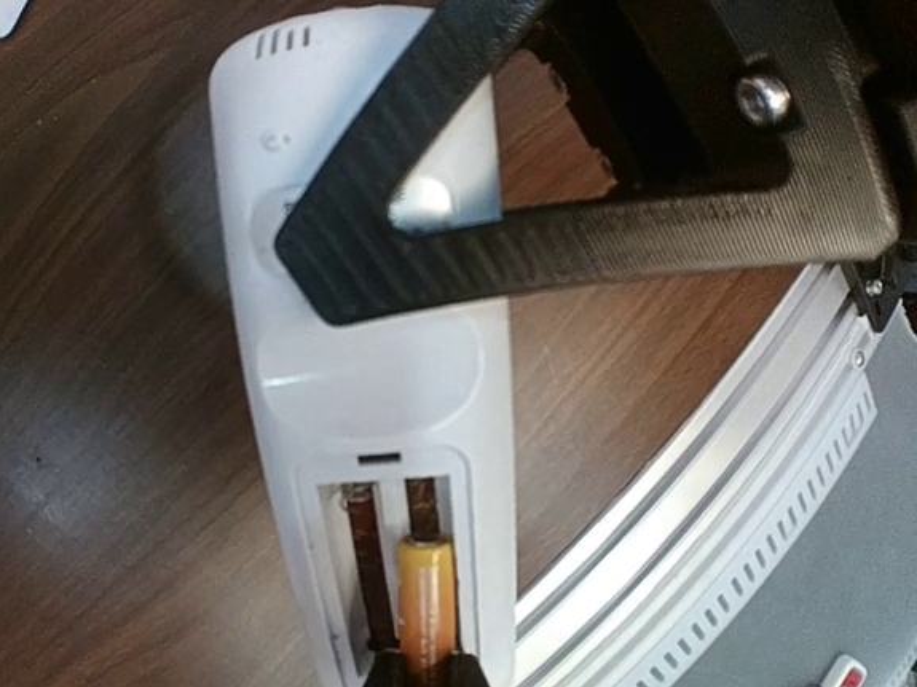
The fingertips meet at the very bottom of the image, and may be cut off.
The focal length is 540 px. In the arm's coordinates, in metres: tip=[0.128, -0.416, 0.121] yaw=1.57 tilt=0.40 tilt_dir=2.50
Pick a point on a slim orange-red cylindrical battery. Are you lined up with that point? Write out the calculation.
Slim orange-red cylindrical battery: at (426, 565)
Spot straight below the gripper: (426, 677)
Error right in the image ~ -0.002 m
Error up in the image ~ 0.027 m
Image right, in the arm's axes = (cos(yaw), sin(yaw)) = (cos(1.57), sin(1.57)) = (0.001, 1.000)
Image up, in the arm's axes = (-sin(yaw), cos(yaw)) = (-1.000, 0.001)
Move = error right * image right + error up * image up = -0.002 * (0.001, 1.000) + 0.027 * (-1.000, 0.001) = (-0.027, -0.002) m
Target = tip + move = (0.128, -0.416) + (-0.027, -0.002) = (0.101, -0.418) m
Length of the move = sqrt((-0.027)**2 + (-0.002)**2) = 0.027 m
Lined up (within 0.02 m)? 0.027 >= 0.02, so no
